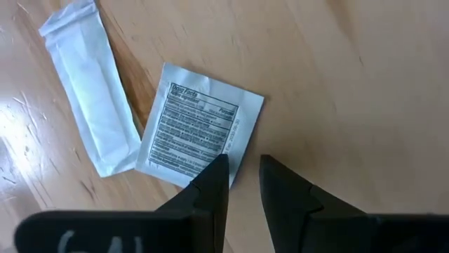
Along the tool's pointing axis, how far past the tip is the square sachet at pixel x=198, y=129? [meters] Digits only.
0.007

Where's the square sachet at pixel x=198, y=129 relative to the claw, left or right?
left

